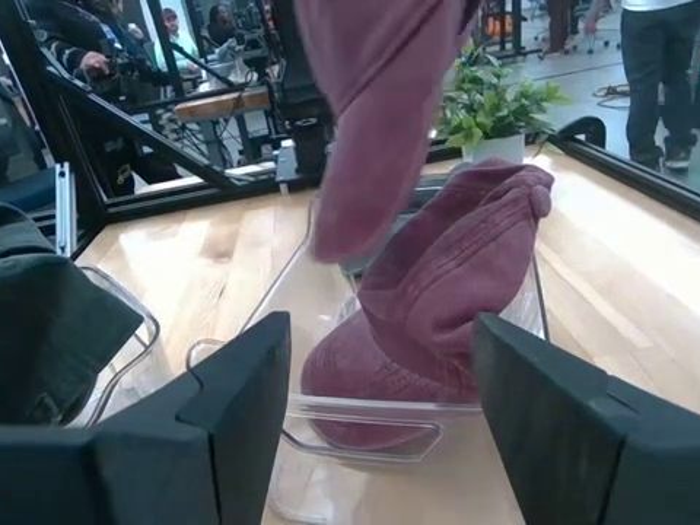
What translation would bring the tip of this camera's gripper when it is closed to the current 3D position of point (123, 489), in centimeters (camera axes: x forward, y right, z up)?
(-7.2, -2.6, 0.0)

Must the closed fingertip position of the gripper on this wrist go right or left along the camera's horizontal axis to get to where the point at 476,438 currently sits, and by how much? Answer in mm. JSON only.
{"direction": "right", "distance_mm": 69}

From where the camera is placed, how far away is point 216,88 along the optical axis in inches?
81.09

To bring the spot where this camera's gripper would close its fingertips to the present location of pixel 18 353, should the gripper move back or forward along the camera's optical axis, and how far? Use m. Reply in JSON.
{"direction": "forward", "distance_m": 0.123}

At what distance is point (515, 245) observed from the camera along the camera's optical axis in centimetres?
22.6

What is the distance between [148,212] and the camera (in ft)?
2.558

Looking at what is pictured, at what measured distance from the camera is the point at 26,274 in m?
0.229

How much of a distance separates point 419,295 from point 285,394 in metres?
0.140

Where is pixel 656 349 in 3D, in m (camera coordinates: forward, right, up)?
(0.333, 0.215, -0.061)

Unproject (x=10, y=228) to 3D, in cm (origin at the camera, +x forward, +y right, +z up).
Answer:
(28.5, -21.0, 2.1)

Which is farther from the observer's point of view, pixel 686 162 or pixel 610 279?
pixel 686 162

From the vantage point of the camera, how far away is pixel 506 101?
563mm

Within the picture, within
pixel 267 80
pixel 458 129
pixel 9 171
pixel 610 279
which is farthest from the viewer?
pixel 9 171

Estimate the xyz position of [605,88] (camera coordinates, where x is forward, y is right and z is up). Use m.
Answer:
(3.308, 1.783, 1.217)

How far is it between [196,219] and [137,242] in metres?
0.094

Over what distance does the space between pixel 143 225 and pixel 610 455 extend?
0.778 meters

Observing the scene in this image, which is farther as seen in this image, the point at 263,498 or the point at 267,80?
the point at 267,80

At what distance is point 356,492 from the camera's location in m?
0.270

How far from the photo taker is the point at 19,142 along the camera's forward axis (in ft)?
10.487

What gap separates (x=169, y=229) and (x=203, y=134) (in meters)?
1.551

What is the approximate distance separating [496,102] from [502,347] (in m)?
0.531

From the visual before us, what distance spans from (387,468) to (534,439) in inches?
8.71

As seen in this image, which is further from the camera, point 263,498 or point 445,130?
point 445,130

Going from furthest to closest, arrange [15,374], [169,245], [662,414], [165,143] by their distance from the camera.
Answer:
[165,143] > [169,245] > [15,374] > [662,414]

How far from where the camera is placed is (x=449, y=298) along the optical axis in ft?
0.704

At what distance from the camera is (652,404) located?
67 millimetres

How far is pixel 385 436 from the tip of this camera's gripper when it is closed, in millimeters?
184
